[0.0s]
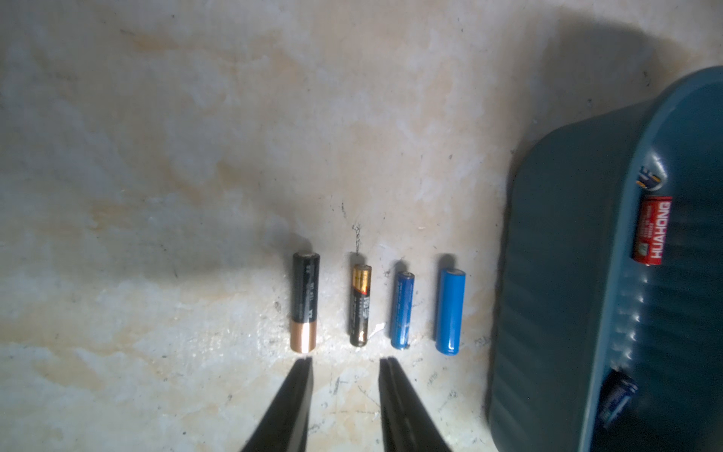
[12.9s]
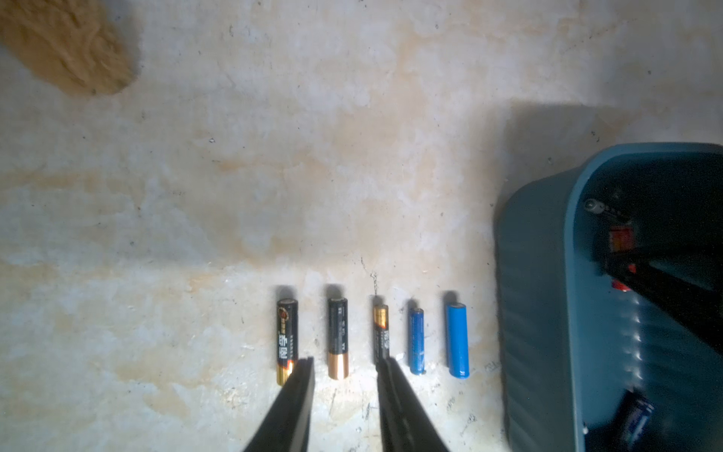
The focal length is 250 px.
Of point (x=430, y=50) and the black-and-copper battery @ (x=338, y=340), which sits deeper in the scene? Point (x=430, y=50)
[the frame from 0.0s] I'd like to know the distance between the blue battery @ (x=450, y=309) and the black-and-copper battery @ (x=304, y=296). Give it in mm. 86 mm
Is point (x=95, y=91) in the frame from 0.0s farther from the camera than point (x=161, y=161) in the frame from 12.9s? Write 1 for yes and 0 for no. 0
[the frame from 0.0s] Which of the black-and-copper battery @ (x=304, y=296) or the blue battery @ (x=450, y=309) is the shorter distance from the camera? The black-and-copper battery
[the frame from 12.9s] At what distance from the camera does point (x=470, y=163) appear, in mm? 199 mm
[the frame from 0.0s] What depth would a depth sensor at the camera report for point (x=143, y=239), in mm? 117 mm
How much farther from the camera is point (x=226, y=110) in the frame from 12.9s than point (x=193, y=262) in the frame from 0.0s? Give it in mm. 44 mm
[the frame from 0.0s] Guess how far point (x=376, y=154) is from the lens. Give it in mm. 138 mm
